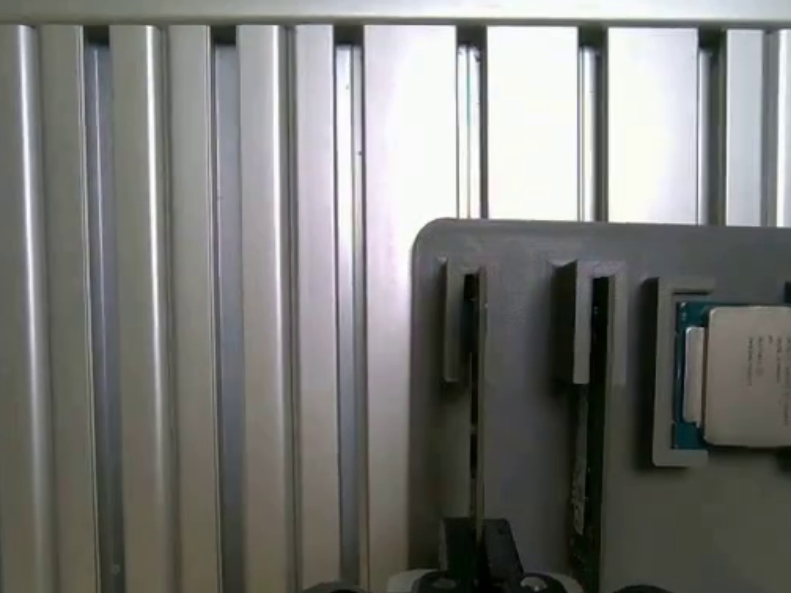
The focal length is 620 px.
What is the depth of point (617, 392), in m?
0.20
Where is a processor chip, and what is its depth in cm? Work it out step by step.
Pixel: (765, 351)
Edges: (764, 448), (769, 308)
Size in the image = √((769 - 764)² + (448 - 308)²) = 140 px
Physical size ≈ 4.2 cm
Depth = focal length × physical size / size in the image = 620 × 4.2 / 140 = 18.6 cm
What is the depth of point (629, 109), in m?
0.20
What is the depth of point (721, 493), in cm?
19.8
